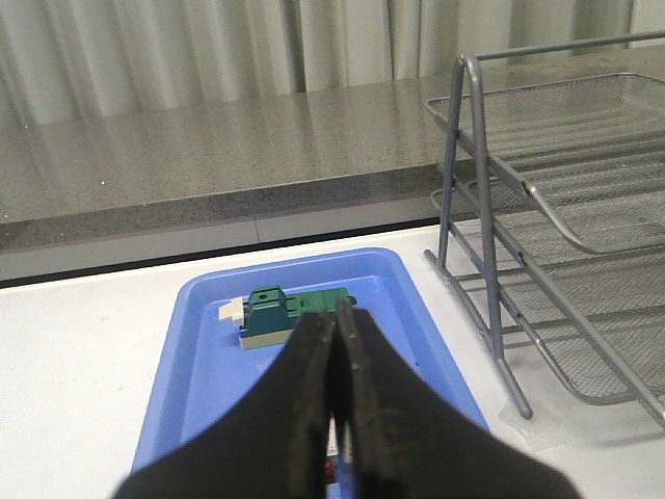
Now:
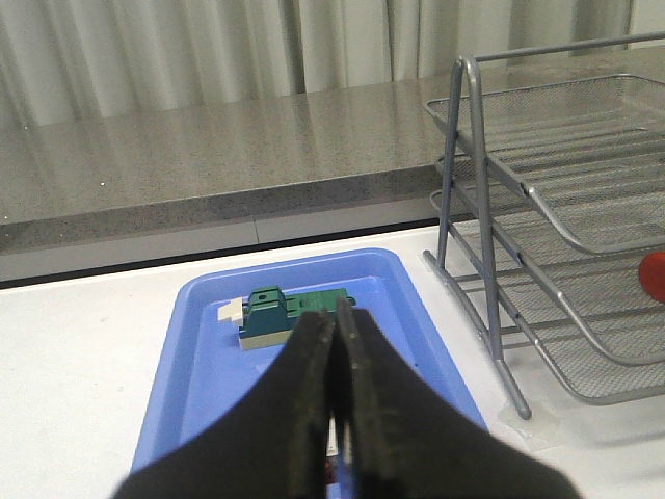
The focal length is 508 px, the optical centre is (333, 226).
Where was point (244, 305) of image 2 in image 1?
[245, 304]
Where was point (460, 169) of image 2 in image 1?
[461, 169]
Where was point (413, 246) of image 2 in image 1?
[413, 246]
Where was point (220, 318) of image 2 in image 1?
[221, 318]
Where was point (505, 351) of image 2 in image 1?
[506, 351]
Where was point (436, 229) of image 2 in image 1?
[437, 228]
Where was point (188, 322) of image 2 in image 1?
[189, 322]
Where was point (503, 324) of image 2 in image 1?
[504, 324]
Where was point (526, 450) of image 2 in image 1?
[527, 450]
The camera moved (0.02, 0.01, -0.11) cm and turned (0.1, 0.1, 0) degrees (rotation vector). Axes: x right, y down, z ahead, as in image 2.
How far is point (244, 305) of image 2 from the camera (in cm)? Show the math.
Same point in image 1: (245, 304)
Lens distortion: small
Corrected for the turn = (245, 304) rotated by (-0.1, -0.1, 0) degrees = (244, 305)
Parallax in x = 244 - 244 = 0 px, too small to triangulate
Depth: about 53.9 cm
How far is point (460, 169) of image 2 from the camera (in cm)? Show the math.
Same point in image 1: (461, 169)
Lens distortion: small
Corrected for the turn = (461, 169) rotated by (-0.1, -0.1, 0) degrees = (460, 170)
Parallax in y = 170 - 169 = 1 px, too small to triangulate
Depth: about 53.2 cm
